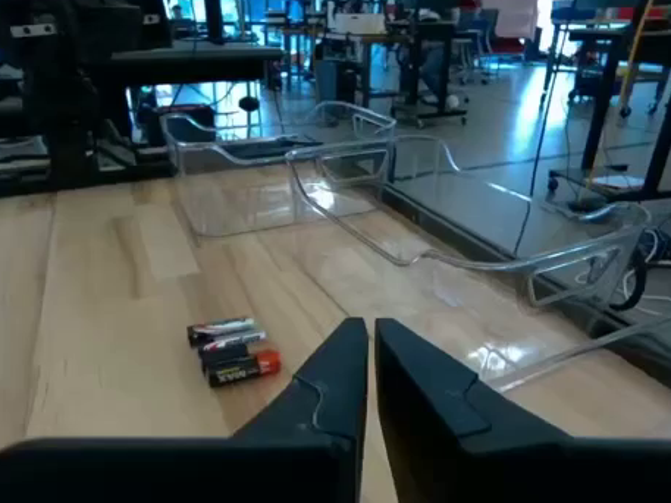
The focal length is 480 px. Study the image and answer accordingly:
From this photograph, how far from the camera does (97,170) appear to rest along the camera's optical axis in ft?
2.145

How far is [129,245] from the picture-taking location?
49.2cm

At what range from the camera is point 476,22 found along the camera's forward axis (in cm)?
465.8

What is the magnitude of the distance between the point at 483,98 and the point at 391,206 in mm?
5029

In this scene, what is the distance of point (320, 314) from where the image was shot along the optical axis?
387mm

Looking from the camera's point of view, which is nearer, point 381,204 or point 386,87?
point 381,204

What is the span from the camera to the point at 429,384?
7.2 centimetres

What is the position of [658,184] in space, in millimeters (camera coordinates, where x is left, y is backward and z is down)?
(-1799, -2705, -375)

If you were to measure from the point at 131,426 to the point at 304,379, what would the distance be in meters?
0.249

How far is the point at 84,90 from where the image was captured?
59.5 centimetres

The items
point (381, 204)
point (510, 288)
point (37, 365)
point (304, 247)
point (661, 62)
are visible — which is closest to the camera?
point (37, 365)

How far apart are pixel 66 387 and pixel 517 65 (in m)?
5.504

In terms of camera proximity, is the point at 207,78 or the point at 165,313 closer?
the point at 165,313

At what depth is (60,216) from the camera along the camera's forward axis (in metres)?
0.563

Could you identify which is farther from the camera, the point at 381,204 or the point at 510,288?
the point at 381,204

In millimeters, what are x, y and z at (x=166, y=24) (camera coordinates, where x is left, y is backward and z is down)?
(198, -550, -266)

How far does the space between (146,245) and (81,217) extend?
0.426 feet

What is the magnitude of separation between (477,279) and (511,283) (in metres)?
0.029

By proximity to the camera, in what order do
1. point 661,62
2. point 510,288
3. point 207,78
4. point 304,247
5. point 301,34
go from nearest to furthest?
point 510,288 < point 304,247 < point 207,78 < point 661,62 < point 301,34

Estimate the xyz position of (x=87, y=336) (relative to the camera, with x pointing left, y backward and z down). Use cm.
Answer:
(18.8, -35.2, 6.5)

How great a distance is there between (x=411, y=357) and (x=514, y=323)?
0.326 m

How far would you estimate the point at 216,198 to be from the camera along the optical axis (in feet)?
2.031

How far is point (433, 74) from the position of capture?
463.5 centimetres
